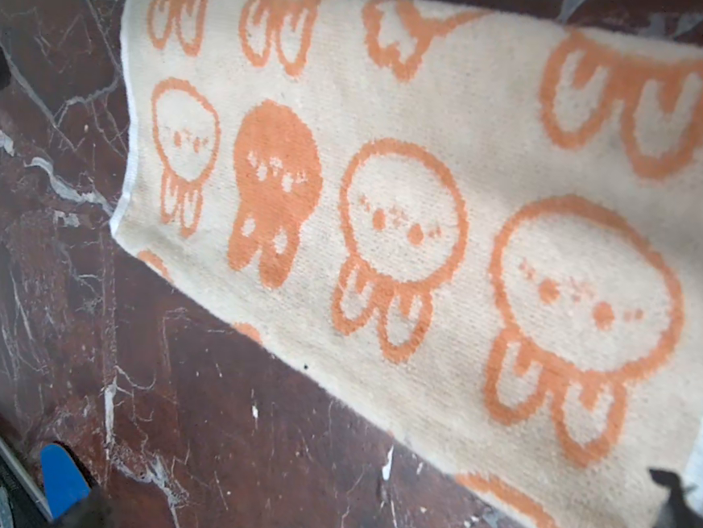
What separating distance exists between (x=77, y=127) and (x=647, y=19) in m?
0.315

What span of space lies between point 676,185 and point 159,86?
207mm

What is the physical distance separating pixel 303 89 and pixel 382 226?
5.2 cm

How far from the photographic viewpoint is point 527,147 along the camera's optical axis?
0.442 feet

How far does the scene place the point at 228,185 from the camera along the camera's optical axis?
224 millimetres

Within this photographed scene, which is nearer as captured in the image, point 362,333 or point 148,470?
point 362,333

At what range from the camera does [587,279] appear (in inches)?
5.35

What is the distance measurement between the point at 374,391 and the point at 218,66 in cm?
12.9

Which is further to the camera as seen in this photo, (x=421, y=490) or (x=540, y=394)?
(x=421, y=490)

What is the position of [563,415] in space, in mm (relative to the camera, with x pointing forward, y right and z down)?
(148, 57, 38)

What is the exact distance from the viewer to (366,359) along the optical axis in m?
0.186

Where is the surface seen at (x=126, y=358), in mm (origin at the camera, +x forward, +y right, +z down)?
(328, -130, 50)

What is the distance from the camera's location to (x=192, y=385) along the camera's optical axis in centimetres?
28.8

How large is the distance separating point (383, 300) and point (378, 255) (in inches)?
0.55

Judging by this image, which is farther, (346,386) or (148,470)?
(148,470)

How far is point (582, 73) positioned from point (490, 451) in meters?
0.099

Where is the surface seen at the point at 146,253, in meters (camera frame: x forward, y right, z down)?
(0.266, -0.098, -0.006)

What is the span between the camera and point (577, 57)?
0.121 m

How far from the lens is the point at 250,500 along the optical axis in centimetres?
26.8

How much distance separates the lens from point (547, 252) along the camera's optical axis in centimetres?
14.1

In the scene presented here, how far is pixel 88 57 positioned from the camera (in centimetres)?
31.4

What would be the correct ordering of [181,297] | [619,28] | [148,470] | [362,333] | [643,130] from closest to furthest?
[643,130] < [619,28] < [362,333] < [181,297] < [148,470]

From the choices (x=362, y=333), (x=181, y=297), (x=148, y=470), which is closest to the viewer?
(x=362, y=333)
